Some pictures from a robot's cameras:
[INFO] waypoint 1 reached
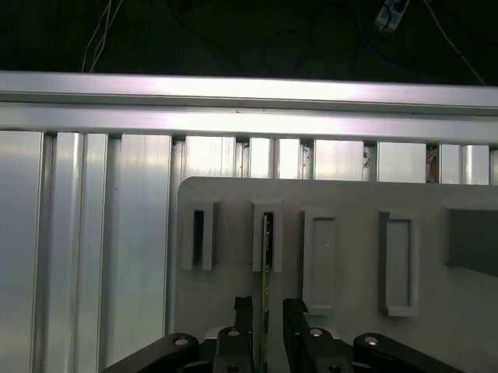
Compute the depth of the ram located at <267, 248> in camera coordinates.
7 in
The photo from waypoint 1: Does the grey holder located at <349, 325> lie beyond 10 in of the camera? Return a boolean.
false
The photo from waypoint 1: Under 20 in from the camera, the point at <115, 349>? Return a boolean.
true
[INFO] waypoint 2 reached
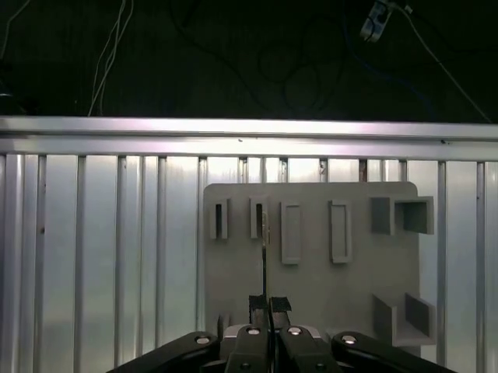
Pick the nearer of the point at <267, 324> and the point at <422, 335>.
the point at <267, 324>
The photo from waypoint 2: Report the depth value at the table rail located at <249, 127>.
12 in
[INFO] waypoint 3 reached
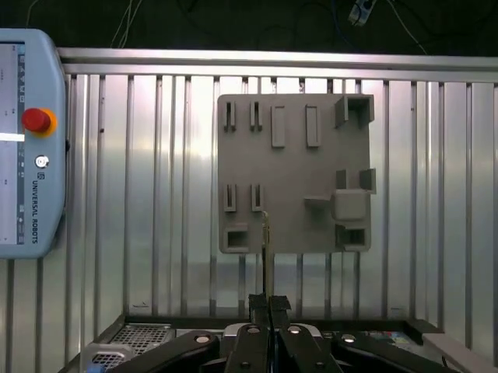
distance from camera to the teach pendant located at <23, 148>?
15 in
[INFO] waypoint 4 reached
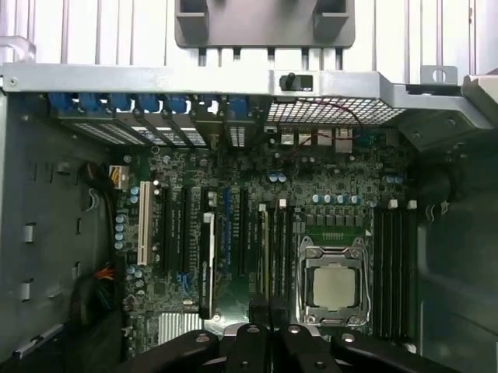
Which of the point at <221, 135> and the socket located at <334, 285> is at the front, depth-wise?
the point at <221, 135>
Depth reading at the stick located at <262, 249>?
13 in
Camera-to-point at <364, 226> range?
13 in
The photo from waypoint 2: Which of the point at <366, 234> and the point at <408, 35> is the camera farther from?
the point at <408, 35>
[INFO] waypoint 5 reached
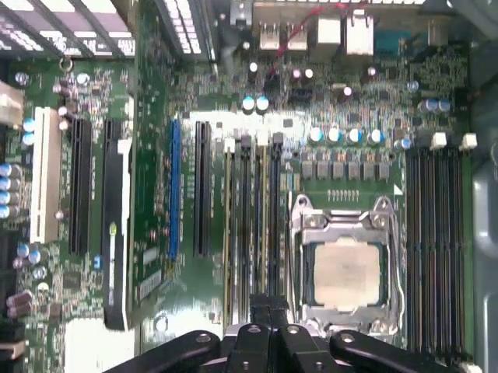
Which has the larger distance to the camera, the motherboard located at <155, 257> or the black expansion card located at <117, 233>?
the motherboard
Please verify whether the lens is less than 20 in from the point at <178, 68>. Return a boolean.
true
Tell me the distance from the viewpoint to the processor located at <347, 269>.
8 in
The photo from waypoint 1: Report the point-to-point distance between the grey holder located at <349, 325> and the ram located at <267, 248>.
3 in
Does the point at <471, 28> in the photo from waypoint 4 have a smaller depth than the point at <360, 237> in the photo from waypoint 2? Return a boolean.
false
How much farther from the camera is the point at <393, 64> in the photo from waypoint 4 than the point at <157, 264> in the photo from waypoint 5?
7 in
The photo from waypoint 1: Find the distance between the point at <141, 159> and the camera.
8 in
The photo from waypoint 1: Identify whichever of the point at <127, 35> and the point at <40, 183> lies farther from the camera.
the point at <127, 35>
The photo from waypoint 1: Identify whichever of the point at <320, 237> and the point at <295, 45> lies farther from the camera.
the point at <295, 45>
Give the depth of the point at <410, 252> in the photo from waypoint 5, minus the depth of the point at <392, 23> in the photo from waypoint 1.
-32 in
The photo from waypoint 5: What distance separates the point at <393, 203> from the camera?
8 in
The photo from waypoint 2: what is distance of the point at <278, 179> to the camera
12 in
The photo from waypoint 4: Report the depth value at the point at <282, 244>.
13 in
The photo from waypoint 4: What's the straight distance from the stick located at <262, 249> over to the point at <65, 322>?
7 in
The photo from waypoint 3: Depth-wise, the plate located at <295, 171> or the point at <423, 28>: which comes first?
the plate located at <295, 171>
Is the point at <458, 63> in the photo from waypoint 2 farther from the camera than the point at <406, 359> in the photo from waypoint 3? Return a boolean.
true
